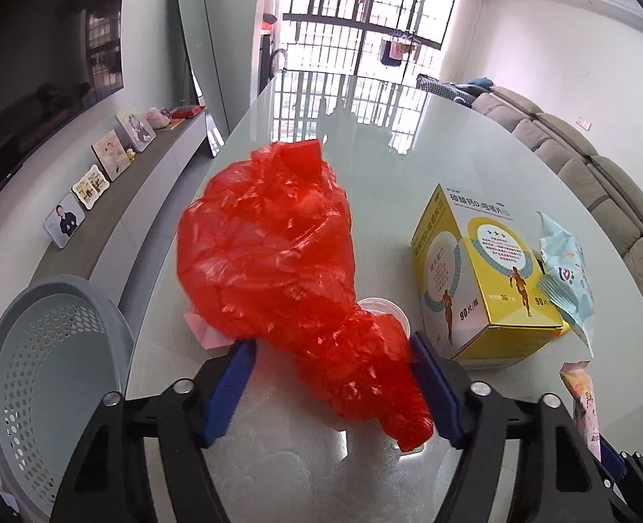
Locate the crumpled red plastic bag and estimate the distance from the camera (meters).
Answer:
(288, 279), 0.090 meters

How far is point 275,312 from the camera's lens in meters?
0.091

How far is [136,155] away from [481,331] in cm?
138.6

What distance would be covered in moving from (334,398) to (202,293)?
70 millimetres

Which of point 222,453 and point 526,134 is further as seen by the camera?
point 526,134

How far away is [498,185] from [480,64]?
3.835 meters

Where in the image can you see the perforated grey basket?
[49, 366]

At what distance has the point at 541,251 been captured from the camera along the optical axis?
5.83 inches

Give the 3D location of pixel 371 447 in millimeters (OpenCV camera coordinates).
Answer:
(27, 102, 119)

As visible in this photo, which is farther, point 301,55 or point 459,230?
point 301,55

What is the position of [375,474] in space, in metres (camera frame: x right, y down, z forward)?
(0.027, 0.114, 0.108)

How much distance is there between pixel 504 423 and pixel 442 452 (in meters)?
0.096

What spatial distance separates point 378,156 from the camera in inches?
13.31

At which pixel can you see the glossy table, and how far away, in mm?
(484,148), 483 mm

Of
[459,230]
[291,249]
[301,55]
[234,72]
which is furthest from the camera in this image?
[301,55]

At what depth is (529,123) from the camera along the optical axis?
5.308ft

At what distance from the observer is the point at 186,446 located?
0.155 feet

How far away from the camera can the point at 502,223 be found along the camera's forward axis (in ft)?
0.507

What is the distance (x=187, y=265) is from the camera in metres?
0.091

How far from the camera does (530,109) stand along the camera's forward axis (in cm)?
164.4
